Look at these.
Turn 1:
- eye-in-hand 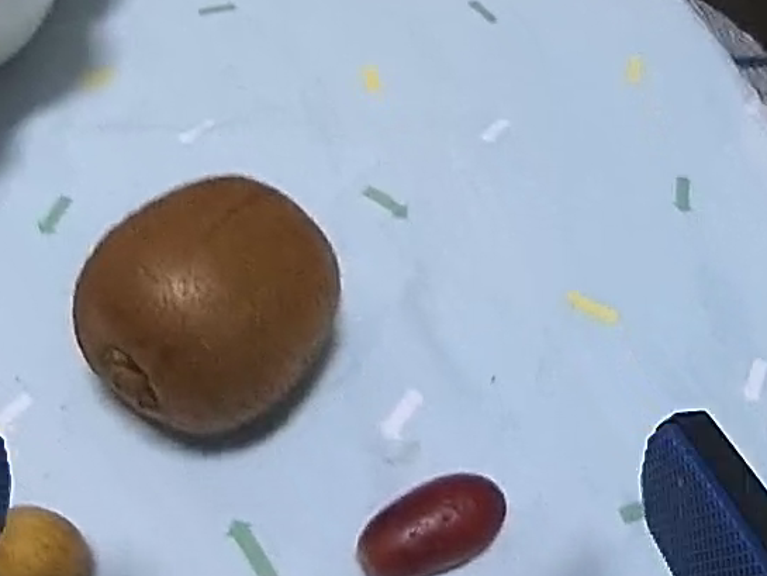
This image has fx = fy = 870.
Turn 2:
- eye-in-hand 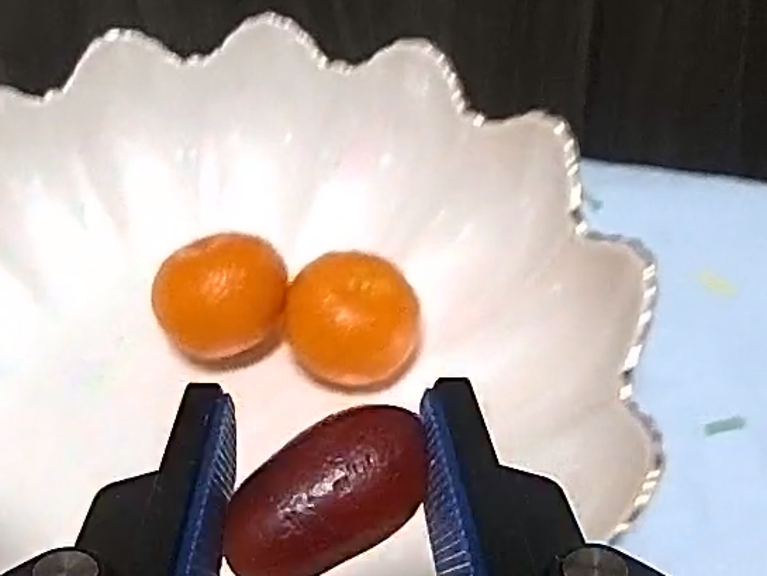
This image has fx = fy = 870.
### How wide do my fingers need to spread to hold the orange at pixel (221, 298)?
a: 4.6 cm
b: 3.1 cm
a

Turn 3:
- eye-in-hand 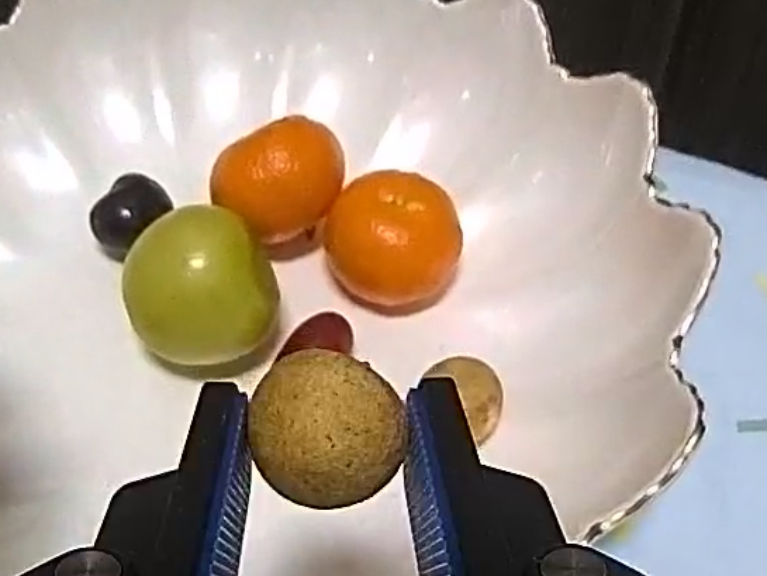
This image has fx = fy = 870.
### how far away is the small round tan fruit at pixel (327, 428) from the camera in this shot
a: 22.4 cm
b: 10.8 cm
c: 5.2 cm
b

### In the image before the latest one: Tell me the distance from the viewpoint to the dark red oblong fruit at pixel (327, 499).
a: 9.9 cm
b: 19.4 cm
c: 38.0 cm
a

